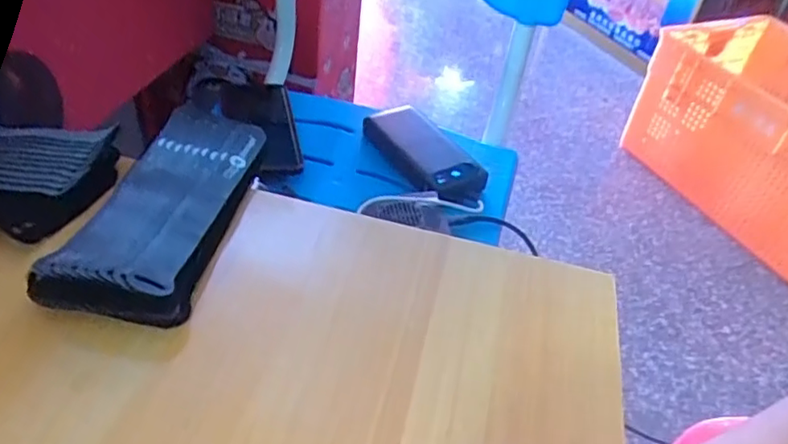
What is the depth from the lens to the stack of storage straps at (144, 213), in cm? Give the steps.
Opposite edges: (191, 103), (91, 313)
True size across the view ~ 17.2 cm
Size in pixels = sqrt((191 - 91)**2 + (313 - 103)**2) = 233 px
Focal length ~ 590 px
Distance = focal length * true size / size in pixels = 590 * 17.2 / 233 = 43.6 cm
